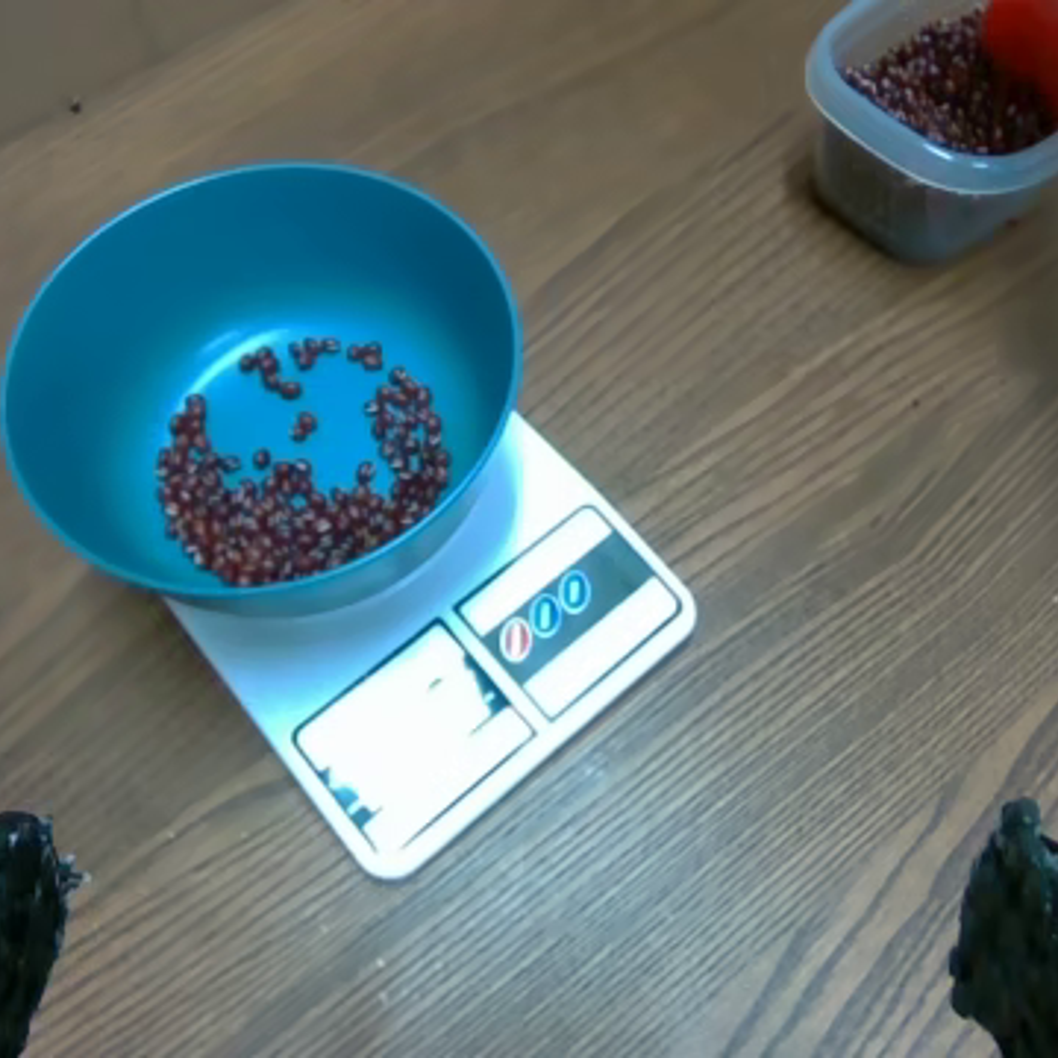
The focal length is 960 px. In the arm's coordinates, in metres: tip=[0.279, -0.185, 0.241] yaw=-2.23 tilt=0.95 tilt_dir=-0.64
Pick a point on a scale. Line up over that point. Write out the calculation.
Scale: pixel (462, 706)
Going straight down, the gripper lands at: (535, 988)
Offset right in the picture ≈ -0.026 m
Offset up in the picture ≈ 0.089 m
Picture right, in the arm's axes = (cos(yaw), sin(yaw)) = (cos(-2.23), sin(-2.23)) = (-0.612, -0.790)
Picture up, in the arm's axes = (-sin(yaw), cos(yaw)) = (0.790, -0.612)
Move = offset right × picture right + offset up × picture up = -0.026 × (-0.612, -0.790) + 0.089 × (0.790, -0.612) = (0.086, -0.034) m
New position = tip + move = (0.279, -0.185) + (0.086, -0.034) = (0.365, -0.219) m
Length of the move = √(0.086² + (-0.034)²) = 0.092 m
Lined up already (within 0.02 m)? 0.092 ≥ 0.02, so no
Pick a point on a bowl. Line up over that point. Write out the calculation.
Bowl: pixel (66, 383)
Going straight down, the gripper lands at: (535, 988)
Offset right in the picture ≈ -0.160 m
Offset up in the picture ≈ 0.181 m
Picture right, in the arm's axes = (cos(yaw), sin(yaw)) = (cos(-2.23), sin(-2.23)) = (-0.612, -0.790)
Picture up, in the arm's axes = (-sin(yaw), cos(yaw)) = (0.790, -0.612)
Move = offset right × picture right + offset up × picture up = -0.160 × (-0.612, -0.790) + 0.181 × (0.790, -0.612) = (0.241, 0.016) m
New position = tip + move = (0.279, -0.185) + (0.241, 0.016) = (0.520, -0.169) m
Length of the move = √(0.241² + 0.016²) = 0.242 m
Lined up already (within 0.02 m)? 0.242 ≥ 0.02, so no
